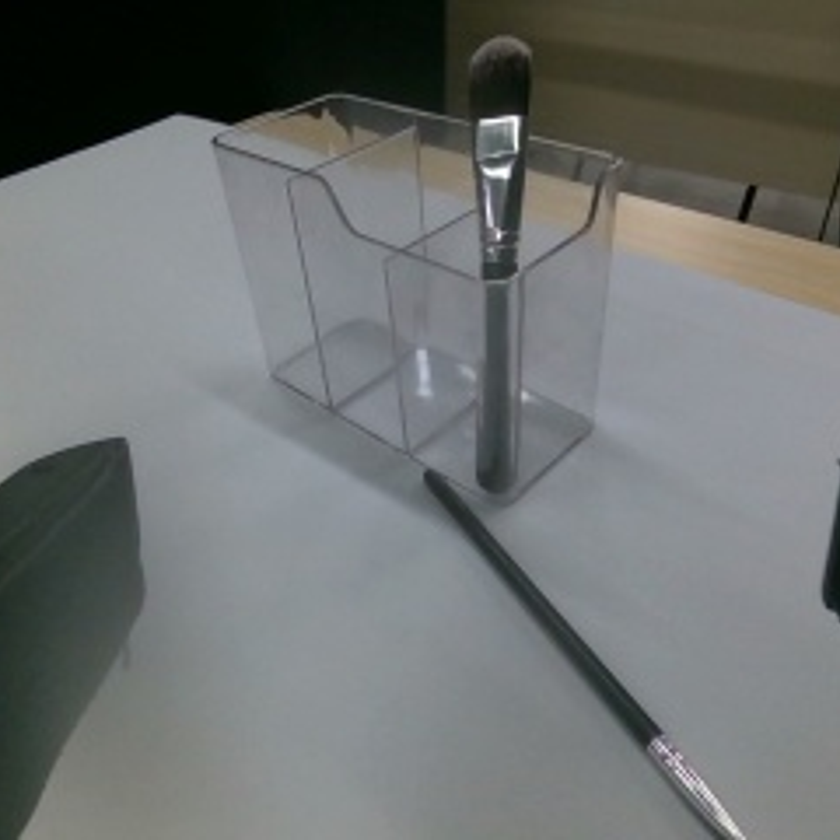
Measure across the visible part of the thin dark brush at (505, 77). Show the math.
Physical span ≈ 1.8 cm
Edges: (470, 77), (530, 77)
Apparent span = 530 - 470 = 60 px
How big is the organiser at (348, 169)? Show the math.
Physical span ≈ 13.2 cm
Edges: (242, 257), (601, 337)
Apparent span = √((601 - 242)² + (337 - 257)²) = 368 px
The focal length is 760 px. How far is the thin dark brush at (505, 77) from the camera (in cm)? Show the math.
Depth = focal length · physical span / apparent span = 760 · 1.8 / 60 = 22.8 cm
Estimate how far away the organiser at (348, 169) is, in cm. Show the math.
Depth = focal length · physical span / apparent span = 760 · 13.2 / 368 = 27.3 cm
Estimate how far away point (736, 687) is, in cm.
19.6
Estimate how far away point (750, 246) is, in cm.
41.5
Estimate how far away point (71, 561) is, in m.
0.069
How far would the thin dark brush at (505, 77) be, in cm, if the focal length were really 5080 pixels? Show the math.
Depth = focal length · physical span / apparent span = 5080 · 1.8 / 60 = 152.4 cm
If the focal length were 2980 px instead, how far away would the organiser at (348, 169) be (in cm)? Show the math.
Depth = focal length · physical span / apparent span = 2980 · 13.2 / 368 = 106.9 cm
